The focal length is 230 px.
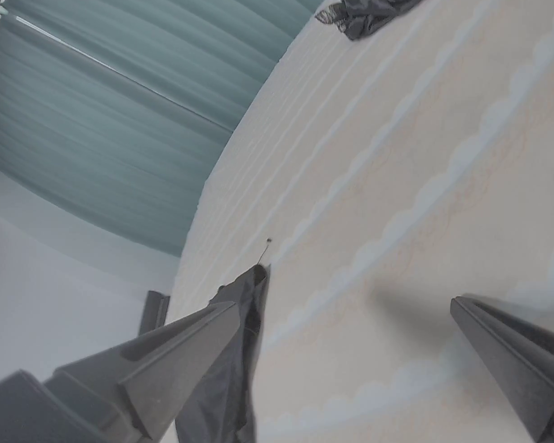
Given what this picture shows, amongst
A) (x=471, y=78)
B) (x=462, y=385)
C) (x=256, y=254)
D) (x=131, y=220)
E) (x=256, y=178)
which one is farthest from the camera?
(x=131, y=220)

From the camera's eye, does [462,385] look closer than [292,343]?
Yes

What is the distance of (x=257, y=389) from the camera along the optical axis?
0.203 metres

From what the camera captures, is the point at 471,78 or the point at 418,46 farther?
the point at 418,46

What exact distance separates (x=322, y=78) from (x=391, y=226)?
0.314 m

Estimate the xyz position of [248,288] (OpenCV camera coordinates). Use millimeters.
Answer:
(-33, 74, 261)

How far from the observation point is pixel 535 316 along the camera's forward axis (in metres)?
0.049

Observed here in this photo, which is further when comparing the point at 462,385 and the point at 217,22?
the point at 217,22

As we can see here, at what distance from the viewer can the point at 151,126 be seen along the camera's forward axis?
1.626m

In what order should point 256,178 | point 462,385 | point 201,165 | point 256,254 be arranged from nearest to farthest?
point 462,385, point 256,254, point 256,178, point 201,165

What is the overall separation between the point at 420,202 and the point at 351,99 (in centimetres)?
16.4

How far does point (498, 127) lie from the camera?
3.02 inches

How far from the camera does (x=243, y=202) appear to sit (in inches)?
18.21

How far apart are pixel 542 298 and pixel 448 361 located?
0.047m

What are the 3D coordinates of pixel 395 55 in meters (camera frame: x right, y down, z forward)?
(0.111, -0.166, 0.176)

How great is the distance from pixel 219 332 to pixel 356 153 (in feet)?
0.543

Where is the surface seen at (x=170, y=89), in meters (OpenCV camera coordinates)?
(-0.782, -0.868, 1.447)

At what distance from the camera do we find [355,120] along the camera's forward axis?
0.670 ft

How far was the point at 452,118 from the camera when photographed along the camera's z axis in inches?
4.11

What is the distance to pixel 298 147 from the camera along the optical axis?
12.20 inches

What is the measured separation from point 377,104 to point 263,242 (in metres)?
0.206

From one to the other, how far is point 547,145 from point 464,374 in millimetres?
106

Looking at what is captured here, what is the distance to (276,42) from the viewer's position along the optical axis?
4.082 feet
